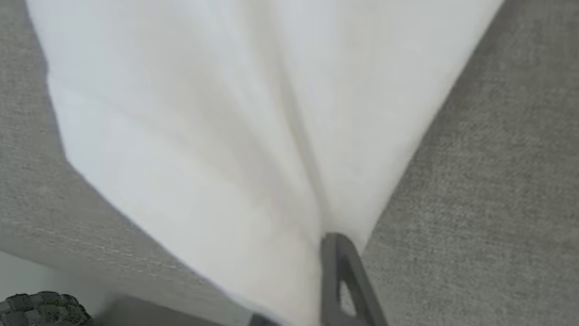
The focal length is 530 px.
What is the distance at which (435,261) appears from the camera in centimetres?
12.8

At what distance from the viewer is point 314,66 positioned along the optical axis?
115mm

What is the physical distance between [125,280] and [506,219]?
0.144 metres

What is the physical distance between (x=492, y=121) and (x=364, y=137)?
2.8 centimetres

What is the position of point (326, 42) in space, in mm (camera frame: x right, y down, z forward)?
(8, -26, 115)

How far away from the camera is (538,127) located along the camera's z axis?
0.352ft

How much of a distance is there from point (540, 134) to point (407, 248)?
4.3 cm

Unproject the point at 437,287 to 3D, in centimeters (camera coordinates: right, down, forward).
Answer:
(3.8, 3.2, 13.0)

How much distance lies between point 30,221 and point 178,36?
0.413 ft

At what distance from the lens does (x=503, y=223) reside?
0.116 meters

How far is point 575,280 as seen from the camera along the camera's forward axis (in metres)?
0.111

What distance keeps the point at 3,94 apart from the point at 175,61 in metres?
0.098

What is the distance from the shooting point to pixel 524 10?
4.19 inches

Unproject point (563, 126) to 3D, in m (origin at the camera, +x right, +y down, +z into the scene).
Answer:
(0.057, -0.008, 0.105)

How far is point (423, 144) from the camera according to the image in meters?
0.120

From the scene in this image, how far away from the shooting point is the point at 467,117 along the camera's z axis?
114 millimetres

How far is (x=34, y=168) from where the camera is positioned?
19.5cm
